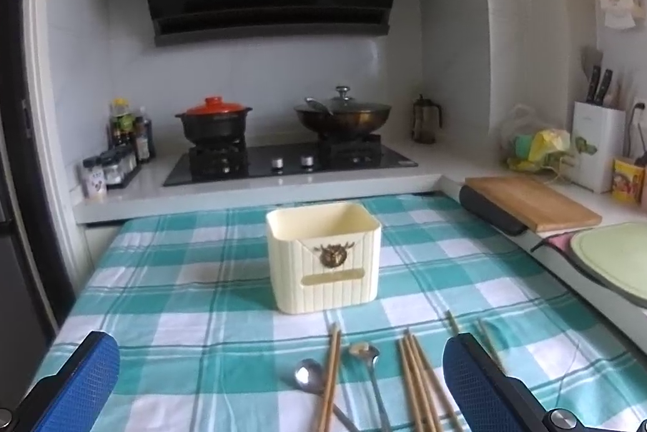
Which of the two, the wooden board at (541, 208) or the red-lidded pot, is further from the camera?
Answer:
red-lidded pot
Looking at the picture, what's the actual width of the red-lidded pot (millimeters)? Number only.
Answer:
201
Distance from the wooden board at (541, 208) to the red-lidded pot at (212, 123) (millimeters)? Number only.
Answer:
933
